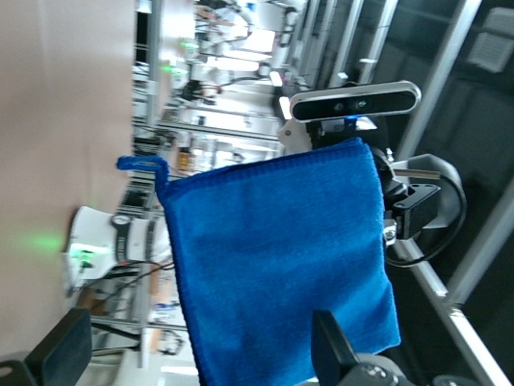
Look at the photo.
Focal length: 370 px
Query: Could you tell me the side and height adjustment to line the gripper up with the towel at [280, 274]? In centimeters, please.
Result: right: 4.1 centimetres; up: 1.2 centimetres
Query: would 8.6 centimetres of forward travel leave the gripper short of the towel
Reply YES or NO.
Result: NO
